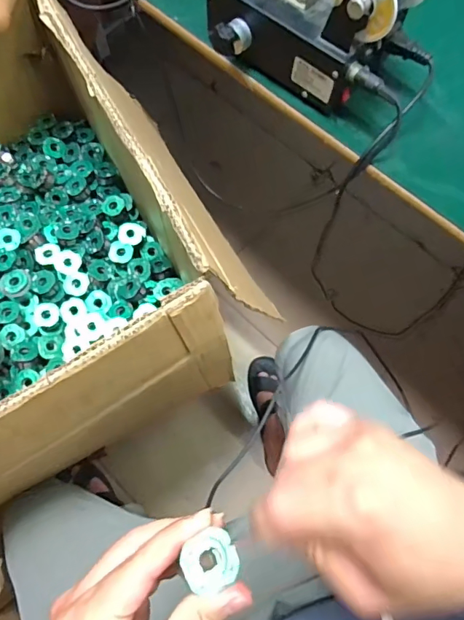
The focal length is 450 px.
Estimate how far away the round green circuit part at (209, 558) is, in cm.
24.6
